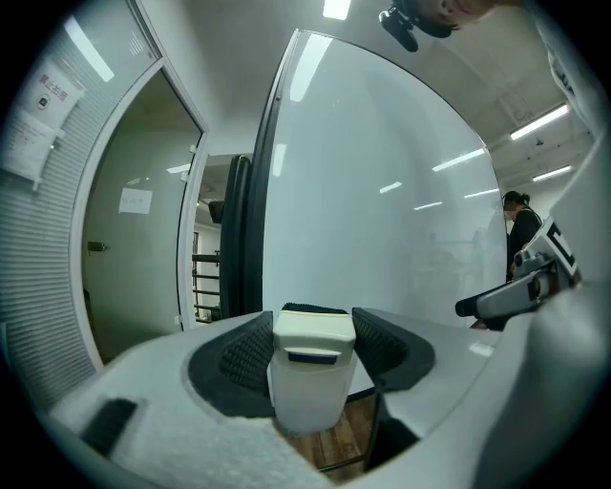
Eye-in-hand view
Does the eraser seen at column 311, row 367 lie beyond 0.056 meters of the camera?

yes

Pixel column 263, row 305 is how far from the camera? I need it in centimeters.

13.5 centimeters

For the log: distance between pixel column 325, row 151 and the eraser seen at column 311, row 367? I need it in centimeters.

20.8 centimeters

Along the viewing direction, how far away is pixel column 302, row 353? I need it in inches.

2.8 inches

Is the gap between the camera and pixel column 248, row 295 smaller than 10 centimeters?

no

